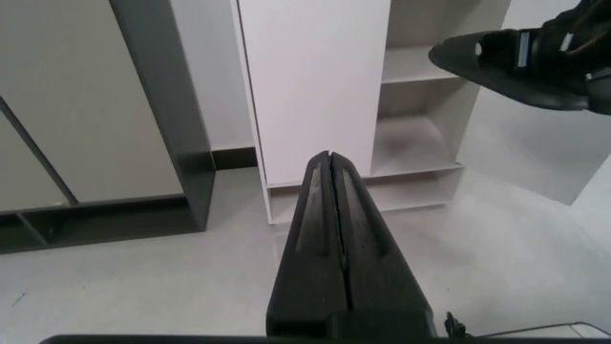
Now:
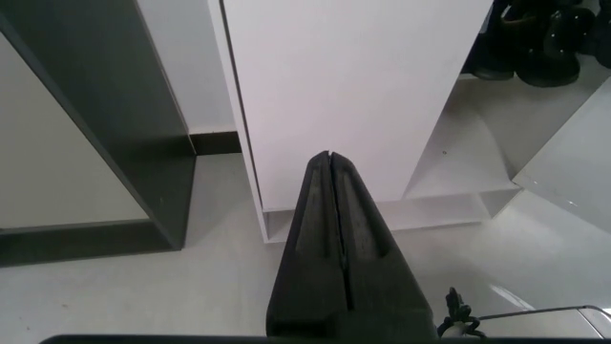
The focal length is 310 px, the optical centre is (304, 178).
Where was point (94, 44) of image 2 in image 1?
[162, 70]
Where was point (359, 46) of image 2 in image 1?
[318, 55]
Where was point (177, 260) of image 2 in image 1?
[201, 241]
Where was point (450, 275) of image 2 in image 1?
[420, 241]
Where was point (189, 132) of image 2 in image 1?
[211, 149]
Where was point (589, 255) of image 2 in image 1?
[534, 222]
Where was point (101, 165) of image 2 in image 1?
[160, 145]
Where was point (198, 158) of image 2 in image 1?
[216, 172]
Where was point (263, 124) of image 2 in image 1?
[265, 111]
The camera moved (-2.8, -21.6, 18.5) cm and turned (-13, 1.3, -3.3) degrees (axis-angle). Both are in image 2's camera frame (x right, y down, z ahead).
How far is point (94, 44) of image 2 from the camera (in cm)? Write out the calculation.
Same point in image 1: (162, 70)
Lens distortion: small
With the camera's turn undone = (162, 70) rotated by (13, -1.3, 3.3) degrees = (145, -29)
Disparity in y = -29 − 44 = -73 px
Pixels from centre = -29 − 178 = -207 px
Depth = (focal length × move down − pixels from centre × move ahead) ÷ disparity = (310 × (-21.6) − (-207) × 18.5) ÷ (-73) = (-6696 − (-3829.5)) ÷ (-73) = -2866.5 ÷ (-73) = 39.3 cm
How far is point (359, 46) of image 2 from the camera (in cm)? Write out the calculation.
Same point in image 1: (318, 55)
Lens distortion: small
With the camera's turn undone = (318, 55) rotated by (13, -1.3, 3.3) degrees = (322, -35)
Disparity in y = -35 − 46 = -81 px
Pixels from centre = -35 − 178 = -213 px
Depth = (focal length × move down − pixels from centre × move ahead) ÷ disparity = (310 × (-21.6) − (-213) × 18.5) ÷ (-81) = (-6696 − (-3940.5)) ÷ (-81) = -2755.5 ÷ (-81) = 34.0 cm
